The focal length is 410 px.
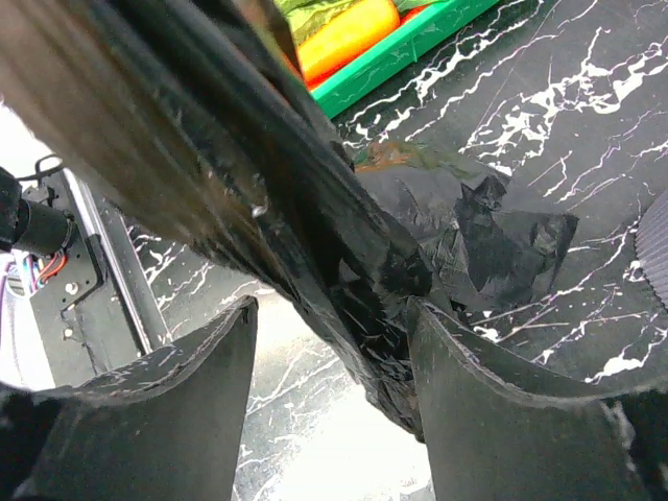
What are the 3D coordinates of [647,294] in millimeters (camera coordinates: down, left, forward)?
(33, -254, 332)

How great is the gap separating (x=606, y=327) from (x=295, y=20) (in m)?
0.403

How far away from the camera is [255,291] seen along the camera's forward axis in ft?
1.436

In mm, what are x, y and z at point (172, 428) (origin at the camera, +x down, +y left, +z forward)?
(30, 29, 70)

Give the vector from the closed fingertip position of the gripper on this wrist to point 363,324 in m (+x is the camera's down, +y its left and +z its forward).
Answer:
(0.006, -0.011, 0.002)

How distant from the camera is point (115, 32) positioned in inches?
3.02

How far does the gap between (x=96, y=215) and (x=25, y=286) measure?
135mm

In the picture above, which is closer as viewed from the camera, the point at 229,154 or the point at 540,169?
the point at 229,154

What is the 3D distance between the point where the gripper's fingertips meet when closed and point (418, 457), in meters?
0.271

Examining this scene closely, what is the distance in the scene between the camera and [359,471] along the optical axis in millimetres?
368

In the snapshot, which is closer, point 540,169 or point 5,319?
point 540,169

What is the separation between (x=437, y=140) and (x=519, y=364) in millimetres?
364

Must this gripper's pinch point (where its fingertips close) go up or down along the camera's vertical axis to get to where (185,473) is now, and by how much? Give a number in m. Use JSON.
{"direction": "down", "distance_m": 0.022}

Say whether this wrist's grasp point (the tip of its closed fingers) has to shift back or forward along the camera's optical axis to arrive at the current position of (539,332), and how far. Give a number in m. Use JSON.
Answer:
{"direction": "forward", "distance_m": 0.201}

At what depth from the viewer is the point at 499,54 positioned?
416 mm

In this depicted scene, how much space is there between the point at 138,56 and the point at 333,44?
13.72 inches

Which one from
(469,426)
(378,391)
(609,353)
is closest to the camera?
(469,426)

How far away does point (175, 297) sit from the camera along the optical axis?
0.467 meters

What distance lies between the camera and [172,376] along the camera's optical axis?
0.078 metres

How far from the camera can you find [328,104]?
418 mm

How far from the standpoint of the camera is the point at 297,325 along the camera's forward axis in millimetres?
416

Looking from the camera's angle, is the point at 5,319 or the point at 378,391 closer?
the point at 378,391

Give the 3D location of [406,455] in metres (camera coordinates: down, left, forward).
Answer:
(0.178, -0.061, 0.359)

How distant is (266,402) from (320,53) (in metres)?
0.345

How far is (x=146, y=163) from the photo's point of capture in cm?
9.9

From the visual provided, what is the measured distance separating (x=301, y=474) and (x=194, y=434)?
34.7 cm

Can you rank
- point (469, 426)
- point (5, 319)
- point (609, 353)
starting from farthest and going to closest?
point (5, 319) > point (609, 353) > point (469, 426)
